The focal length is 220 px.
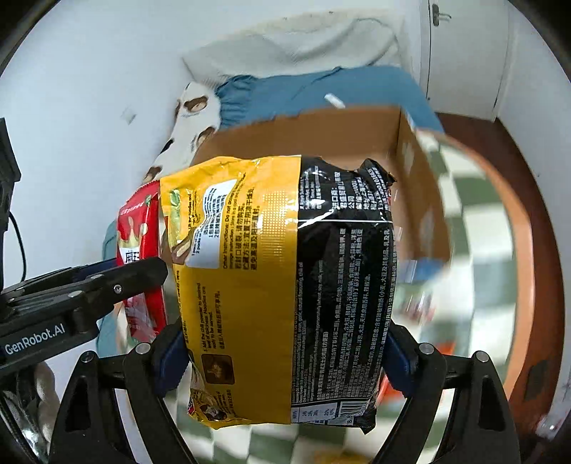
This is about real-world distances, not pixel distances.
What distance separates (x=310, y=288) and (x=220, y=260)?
3.1 cm

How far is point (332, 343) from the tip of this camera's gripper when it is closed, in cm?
5.8

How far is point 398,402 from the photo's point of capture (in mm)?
176

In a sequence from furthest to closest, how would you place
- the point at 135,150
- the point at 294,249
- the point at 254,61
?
the point at 254,61 → the point at 135,150 → the point at 294,249

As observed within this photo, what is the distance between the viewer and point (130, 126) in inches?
29.33

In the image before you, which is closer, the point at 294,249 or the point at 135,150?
the point at 294,249

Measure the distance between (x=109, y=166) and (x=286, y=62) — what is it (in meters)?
1.162

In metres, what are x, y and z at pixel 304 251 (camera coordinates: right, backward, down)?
(0.006, -0.069, 0.003)

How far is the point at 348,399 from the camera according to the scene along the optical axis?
0.076m

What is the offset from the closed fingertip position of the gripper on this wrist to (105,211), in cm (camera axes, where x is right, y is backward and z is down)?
(-76.8, -57.1, -16.6)

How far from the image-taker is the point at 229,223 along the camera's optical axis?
7.1 cm

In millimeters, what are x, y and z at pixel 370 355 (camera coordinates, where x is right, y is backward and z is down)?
(33, -74, 44)

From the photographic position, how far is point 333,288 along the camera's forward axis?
0.071 m

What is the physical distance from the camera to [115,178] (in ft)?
2.392

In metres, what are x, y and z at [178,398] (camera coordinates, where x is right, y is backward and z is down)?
(-0.166, -0.249, 0.241)

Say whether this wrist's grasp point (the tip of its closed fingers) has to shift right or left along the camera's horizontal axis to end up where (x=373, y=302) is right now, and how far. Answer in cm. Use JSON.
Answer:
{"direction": "right", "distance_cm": 3.0}

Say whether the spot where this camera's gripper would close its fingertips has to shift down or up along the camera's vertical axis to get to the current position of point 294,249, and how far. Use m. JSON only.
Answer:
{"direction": "up", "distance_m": 0.034}

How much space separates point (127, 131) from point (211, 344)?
3.687 ft

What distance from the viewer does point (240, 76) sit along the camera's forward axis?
1141mm

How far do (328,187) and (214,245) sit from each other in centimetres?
4.3

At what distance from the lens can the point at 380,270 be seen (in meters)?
0.070

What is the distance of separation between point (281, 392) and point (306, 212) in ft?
0.233

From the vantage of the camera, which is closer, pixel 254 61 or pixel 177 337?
pixel 177 337

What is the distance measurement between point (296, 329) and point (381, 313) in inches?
1.23

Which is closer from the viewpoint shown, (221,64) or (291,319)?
(291,319)

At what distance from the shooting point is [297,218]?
0.068 m

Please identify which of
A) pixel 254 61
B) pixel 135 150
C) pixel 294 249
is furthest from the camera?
pixel 254 61
